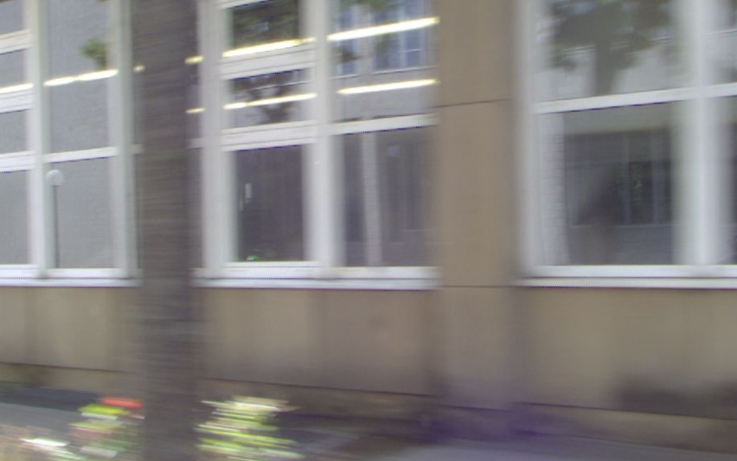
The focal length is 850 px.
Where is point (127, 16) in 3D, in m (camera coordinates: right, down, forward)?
(-0.95, -0.82, 3.37)

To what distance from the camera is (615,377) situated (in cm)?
583

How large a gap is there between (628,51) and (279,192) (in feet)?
31.5

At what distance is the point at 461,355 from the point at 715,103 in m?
2.36

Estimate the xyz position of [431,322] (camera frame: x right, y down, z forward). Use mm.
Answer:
(476, 678, 6515)

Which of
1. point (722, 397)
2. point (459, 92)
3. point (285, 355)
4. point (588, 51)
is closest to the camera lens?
point (722, 397)

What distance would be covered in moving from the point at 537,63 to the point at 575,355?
205cm

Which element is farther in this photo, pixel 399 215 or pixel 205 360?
pixel 399 215

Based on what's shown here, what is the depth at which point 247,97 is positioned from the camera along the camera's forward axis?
612 inches

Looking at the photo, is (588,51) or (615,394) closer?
(615,394)

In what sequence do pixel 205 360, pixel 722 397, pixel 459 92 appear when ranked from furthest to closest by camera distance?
pixel 459 92, pixel 722 397, pixel 205 360

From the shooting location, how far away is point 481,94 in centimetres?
597

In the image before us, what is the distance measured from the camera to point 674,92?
5.82 meters

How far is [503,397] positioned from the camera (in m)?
5.86

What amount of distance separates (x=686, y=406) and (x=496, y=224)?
1.69 metres

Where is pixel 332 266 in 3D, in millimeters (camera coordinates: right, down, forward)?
(-305, 297, 7118)

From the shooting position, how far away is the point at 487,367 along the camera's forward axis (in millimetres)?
5908

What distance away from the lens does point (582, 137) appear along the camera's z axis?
655 centimetres

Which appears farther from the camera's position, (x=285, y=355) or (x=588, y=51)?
(x=285, y=355)

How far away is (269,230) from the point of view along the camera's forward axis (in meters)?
15.1

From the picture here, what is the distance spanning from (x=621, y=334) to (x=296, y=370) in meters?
2.71

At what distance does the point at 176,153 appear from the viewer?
329 cm

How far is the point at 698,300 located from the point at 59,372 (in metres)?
6.20
